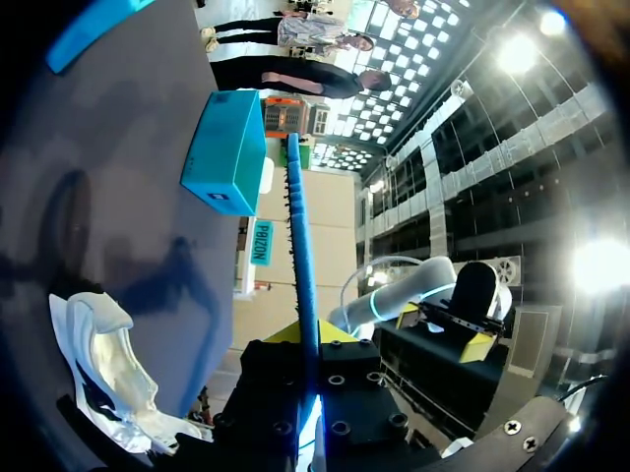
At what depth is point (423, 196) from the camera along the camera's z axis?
4.94m

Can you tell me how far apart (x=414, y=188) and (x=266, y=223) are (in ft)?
17.10

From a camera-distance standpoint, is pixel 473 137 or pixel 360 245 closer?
pixel 473 137

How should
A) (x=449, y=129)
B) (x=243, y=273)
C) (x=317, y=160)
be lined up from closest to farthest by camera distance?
(x=243, y=273) < (x=449, y=129) < (x=317, y=160)

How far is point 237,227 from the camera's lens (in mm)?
1043

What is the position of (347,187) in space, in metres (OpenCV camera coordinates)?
(0.490, -0.758, 2.844)

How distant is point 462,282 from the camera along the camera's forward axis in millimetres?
239

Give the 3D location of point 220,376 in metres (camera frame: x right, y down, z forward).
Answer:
(-1.100, 1.614, 1.921)

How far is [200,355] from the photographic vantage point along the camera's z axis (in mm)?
553

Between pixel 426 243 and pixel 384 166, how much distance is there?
11.197 ft

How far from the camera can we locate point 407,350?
15.980 feet

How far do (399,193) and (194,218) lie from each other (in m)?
6.64

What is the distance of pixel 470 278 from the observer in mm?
230

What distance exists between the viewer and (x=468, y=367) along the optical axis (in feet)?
9.51

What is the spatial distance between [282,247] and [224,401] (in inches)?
84.67

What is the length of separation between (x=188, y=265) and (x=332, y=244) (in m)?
2.16

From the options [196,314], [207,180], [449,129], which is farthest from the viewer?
[449,129]

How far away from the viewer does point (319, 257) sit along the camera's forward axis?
250.9 cm

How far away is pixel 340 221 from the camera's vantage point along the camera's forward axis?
268.8 cm

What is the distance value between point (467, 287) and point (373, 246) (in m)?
7.41

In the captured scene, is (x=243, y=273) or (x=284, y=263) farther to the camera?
(x=284, y=263)

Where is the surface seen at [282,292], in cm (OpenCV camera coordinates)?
(-35.4, 58.5, 229.3)

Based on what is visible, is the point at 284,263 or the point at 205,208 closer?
the point at 205,208
